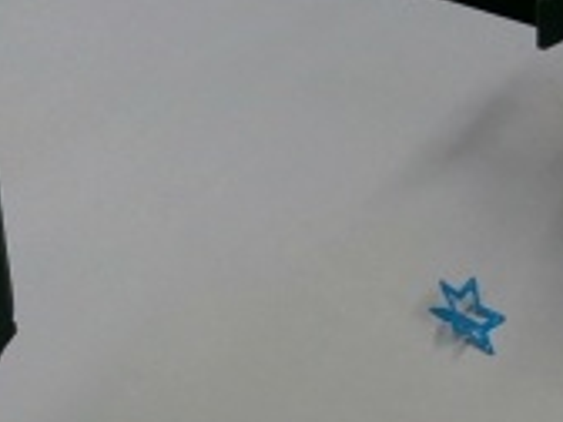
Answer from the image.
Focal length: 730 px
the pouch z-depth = not visible
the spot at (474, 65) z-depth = 43.4 cm
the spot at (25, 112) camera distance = 35.8 cm
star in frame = yes
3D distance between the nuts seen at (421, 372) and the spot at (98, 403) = no nuts in view
